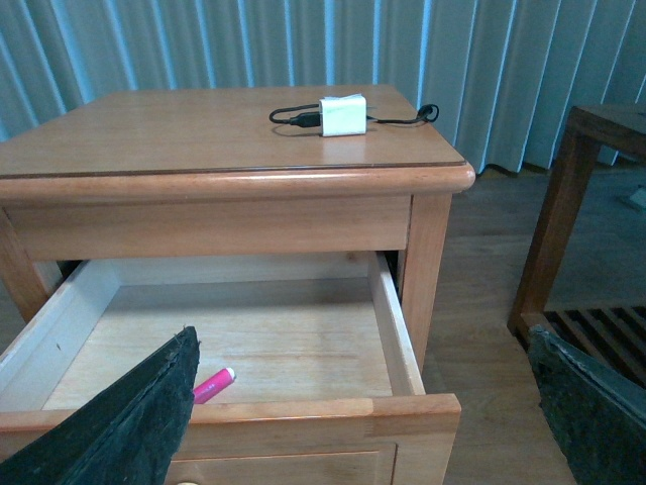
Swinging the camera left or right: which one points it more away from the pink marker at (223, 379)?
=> right
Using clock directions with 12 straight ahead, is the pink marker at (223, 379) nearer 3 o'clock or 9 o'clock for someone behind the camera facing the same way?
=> 9 o'clock
